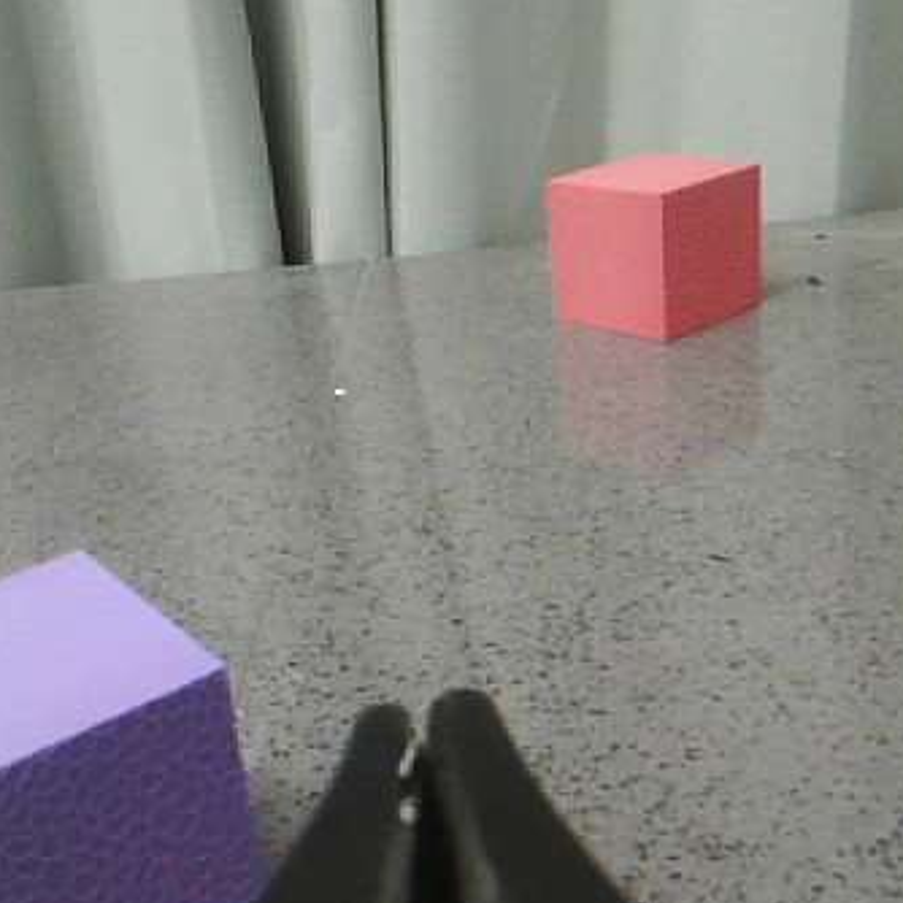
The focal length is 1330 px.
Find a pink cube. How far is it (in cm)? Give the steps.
Pixel: (652, 236)
Endpoints: (550, 247), (761, 247)
Apparent size = 761 - 550 = 211 px
Actual size ≈ 8.5 cm
Distance from the camera = focal length * actual size / apparent size = 1330 * 8.5 / 211 = 53.6 cm
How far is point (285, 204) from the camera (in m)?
0.717
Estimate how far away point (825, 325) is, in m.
0.522
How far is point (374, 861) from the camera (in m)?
0.087
